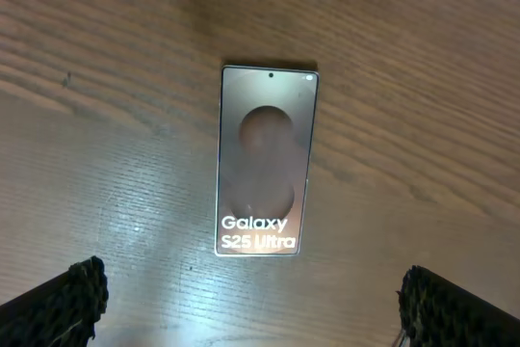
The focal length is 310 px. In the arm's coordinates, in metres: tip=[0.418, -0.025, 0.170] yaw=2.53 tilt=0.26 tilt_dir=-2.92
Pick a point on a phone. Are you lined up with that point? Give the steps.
Phone: at (268, 95)
Where the gripper would land: (217, 161)
Error right in the picture ≈ 0.039 m
Error up in the picture ≈ 0.052 m
Picture right, in the arm's axes = (cos(yaw), sin(yaw)) = (cos(2.53), sin(2.53)) = (-0.819, 0.574)
Picture up, in the arm's axes = (-sin(yaw), cos(yaw)) = (-0.574, -0.819)
Move = error right × picture right + error up × picture up = 0.039 × (-0.819, 0.574) + 0.052 × (-0.574, -0.819) = (-0.062, -0.020) m
Goal = tip + move = (0.418, -0.025) + (-0.062, -0.020) = (0.356, -0.045) m
Length of the move = √((-0.062)² + (-0.020)²) = 0.065 m
Lined up (within 0.02 m)? 0.065 ≥ 0.02, so no
